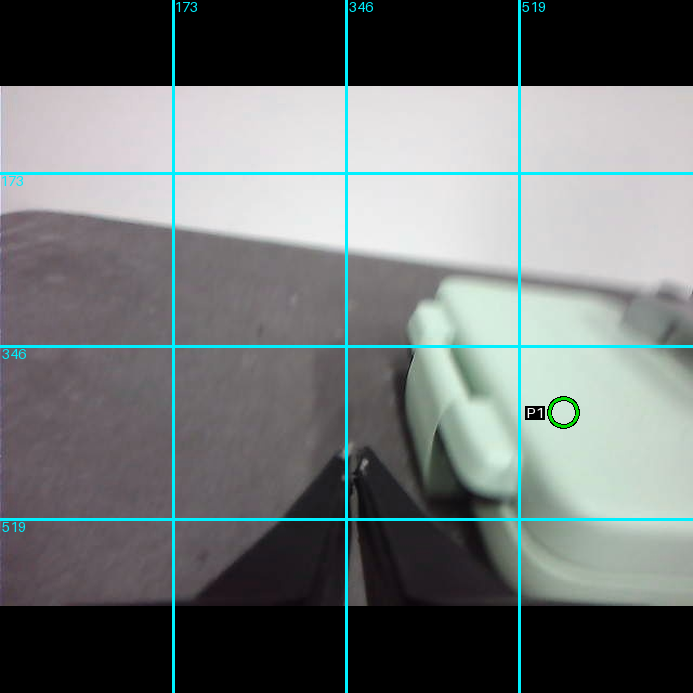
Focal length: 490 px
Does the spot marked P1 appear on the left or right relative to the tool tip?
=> right
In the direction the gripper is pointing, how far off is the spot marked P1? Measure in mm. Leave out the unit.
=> 120
